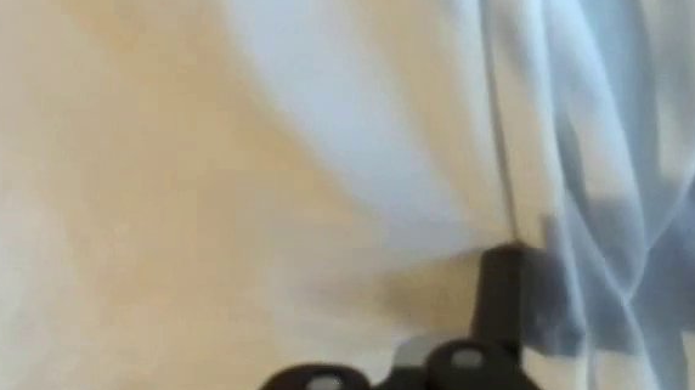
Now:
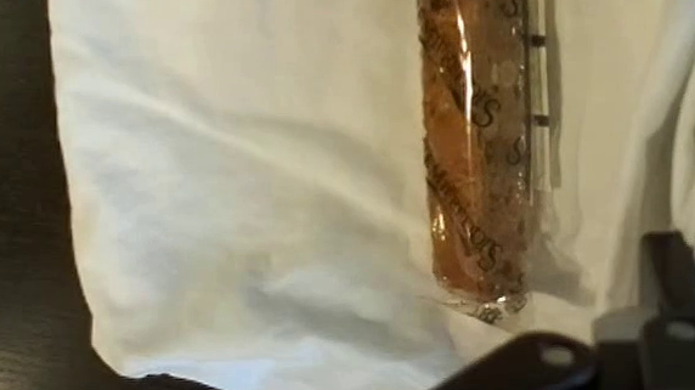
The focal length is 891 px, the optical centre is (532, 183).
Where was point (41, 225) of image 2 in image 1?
out of view
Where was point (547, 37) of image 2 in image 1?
out of view
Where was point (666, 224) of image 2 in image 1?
moved
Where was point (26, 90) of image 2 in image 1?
out of view
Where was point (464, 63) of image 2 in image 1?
out of view
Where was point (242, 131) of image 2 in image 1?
out of view
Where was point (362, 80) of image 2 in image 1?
out of view
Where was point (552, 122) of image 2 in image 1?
out of view
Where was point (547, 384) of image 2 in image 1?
on the gripper
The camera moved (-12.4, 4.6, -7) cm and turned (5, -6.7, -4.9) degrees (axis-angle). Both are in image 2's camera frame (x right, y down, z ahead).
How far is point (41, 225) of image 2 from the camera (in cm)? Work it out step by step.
Match in image 1: out of view, so can't triangulate
Estimated depth ~ 38.0 cm
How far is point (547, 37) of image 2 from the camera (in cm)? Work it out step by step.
Match in image 1: out of view, so can't triangulate
Estimated depth ~ 27.2 cm
